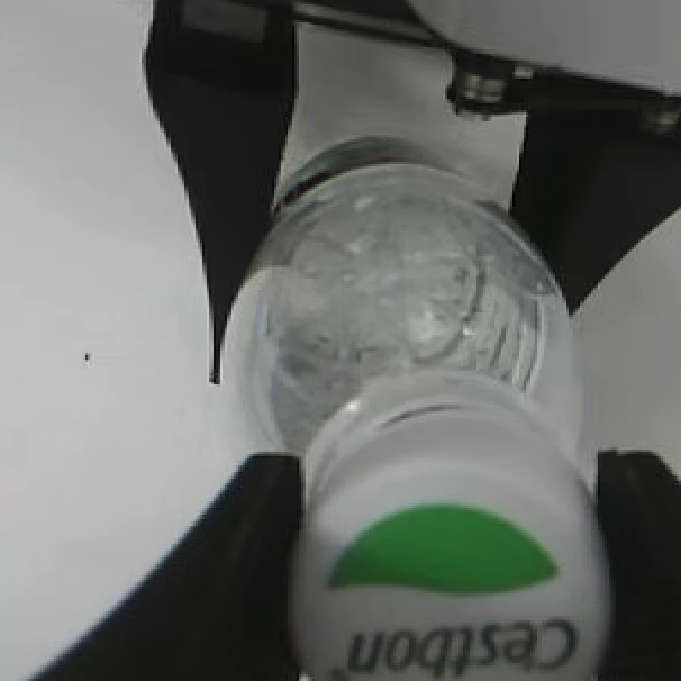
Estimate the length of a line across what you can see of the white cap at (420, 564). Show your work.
True size ≈ 2.9 cm
Edge pixels: (295, 564), (605, 564)
Size in pixels = 605 - 295 = 310 px
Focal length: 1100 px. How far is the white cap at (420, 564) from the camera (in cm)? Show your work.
Distance from the camera = focal length × true size / size in pixels = 1100 × 2.9 / 310 = 10.3 cm
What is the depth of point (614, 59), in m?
0.120
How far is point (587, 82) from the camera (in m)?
0.193
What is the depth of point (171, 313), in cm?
27.3
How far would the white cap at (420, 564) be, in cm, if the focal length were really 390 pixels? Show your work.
Distance from the camera = focal length × true size / size in pixels = 390 × 2.9 / 310 = 3.6 cm
